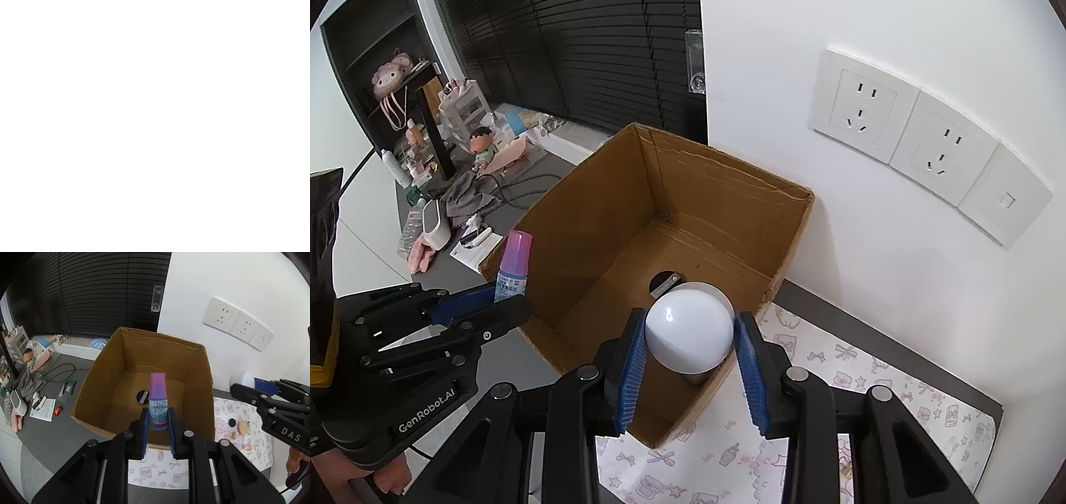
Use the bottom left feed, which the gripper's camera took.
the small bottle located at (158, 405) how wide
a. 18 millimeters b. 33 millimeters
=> a.
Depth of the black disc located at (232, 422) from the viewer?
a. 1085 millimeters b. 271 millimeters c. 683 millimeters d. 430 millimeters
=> d.
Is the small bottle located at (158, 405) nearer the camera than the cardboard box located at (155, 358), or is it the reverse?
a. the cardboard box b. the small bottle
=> b.
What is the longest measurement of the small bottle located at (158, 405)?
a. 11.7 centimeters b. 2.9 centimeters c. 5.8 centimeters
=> c.
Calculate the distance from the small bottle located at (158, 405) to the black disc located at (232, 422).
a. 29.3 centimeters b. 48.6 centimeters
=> b.
